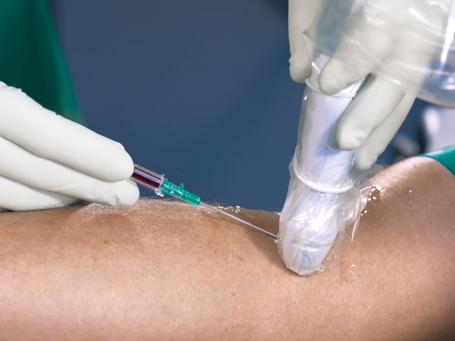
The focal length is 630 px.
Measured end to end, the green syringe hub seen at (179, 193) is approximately 24 millimetres.
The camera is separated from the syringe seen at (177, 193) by 349 millimetres.
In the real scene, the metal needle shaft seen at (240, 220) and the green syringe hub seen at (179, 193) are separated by 38 millimetres, point to point.
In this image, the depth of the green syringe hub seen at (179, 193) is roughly 349 millimetres.
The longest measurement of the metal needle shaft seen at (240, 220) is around 48 millimetres.
